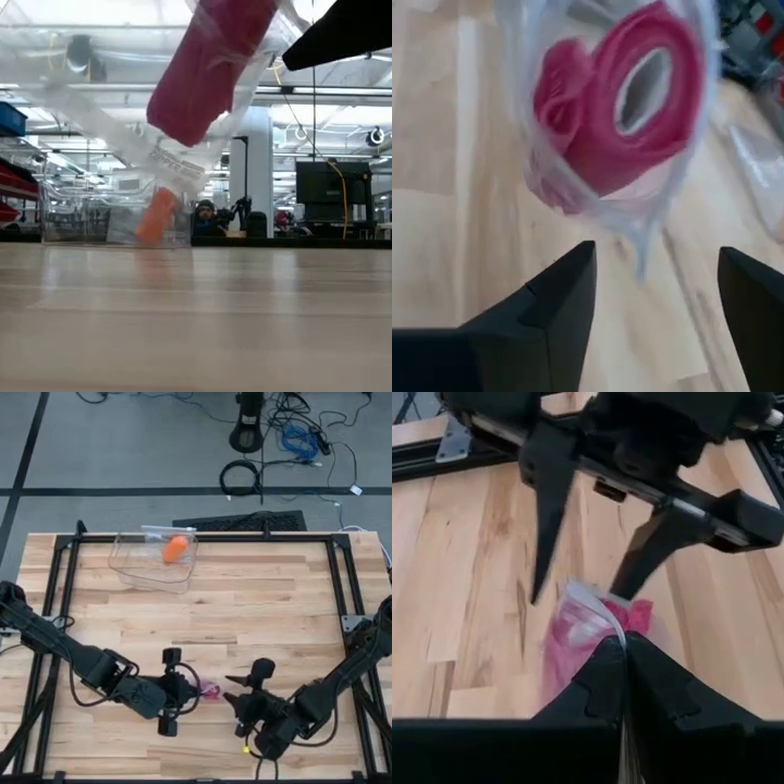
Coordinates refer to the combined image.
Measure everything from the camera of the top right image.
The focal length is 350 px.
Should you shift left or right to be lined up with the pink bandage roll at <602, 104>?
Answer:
Left.
